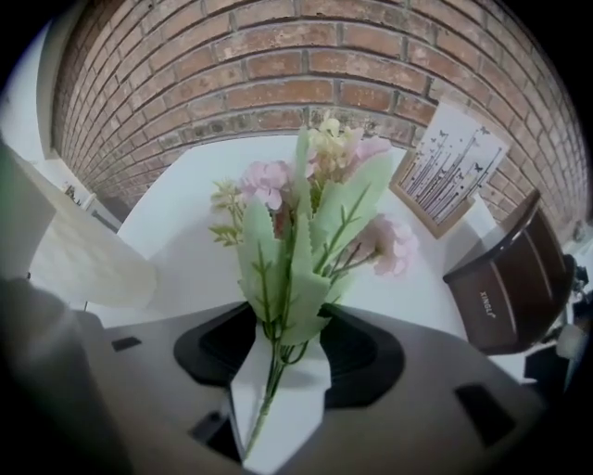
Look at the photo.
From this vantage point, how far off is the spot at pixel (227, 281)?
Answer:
The camera is 12.1 centimetres from the spot at pixel (227, 281).
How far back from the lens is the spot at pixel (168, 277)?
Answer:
12.5 centimetres, roughly.
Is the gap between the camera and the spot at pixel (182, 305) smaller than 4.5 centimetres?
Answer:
Nope
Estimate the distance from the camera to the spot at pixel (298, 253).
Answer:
I'd estimate 6.3 centimetres.
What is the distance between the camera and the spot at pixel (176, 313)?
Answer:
Maybe 10.6 centimetres.
